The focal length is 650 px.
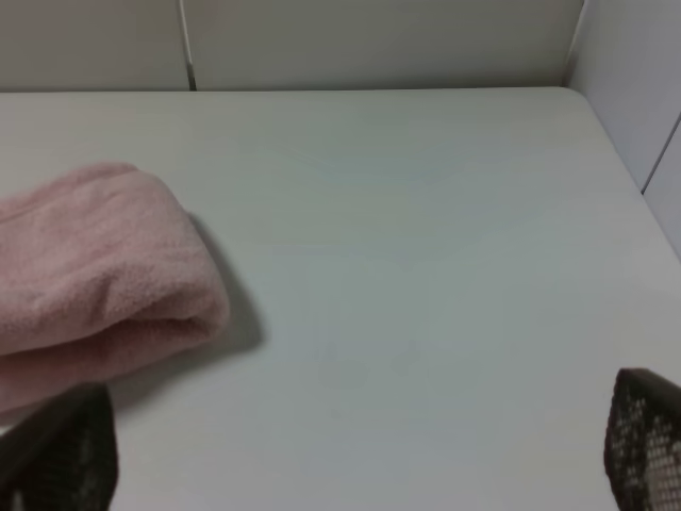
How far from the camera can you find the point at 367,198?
22.31 inches

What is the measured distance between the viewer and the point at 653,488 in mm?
97

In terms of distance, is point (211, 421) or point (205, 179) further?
point (205, 179)

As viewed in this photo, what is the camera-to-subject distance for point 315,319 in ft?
1.541

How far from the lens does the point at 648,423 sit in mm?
99

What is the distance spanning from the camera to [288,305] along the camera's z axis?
479 millimetres

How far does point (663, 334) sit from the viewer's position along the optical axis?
47.6 cm

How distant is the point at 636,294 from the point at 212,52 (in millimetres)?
479

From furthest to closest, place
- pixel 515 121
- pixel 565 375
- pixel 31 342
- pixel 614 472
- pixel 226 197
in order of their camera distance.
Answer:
pixel 515 121
pixel 226 197
pixel 565 375
pixel 31 342
pixel 614 472

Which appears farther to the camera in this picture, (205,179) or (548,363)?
(205,179)

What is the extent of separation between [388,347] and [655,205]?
28.9 cm

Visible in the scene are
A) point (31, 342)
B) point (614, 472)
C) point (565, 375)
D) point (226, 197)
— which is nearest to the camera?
point (614, 472)

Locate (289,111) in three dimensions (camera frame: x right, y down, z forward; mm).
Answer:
(-54, -148, 661)

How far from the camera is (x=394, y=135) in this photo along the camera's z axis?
0.635m

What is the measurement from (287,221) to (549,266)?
8.47 inches

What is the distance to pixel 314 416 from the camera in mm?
417

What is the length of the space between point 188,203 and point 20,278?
155 mm

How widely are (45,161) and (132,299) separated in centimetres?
26.0

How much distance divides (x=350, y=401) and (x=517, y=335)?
0.134 m

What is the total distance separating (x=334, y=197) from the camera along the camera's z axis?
0.566 m

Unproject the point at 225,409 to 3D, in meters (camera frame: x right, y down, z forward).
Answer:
(-0.076, 0.098, 0.417)

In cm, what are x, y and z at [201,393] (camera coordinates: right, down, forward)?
(-9.2, 8.9, 42.4)

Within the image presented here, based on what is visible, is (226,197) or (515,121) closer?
(226,197)
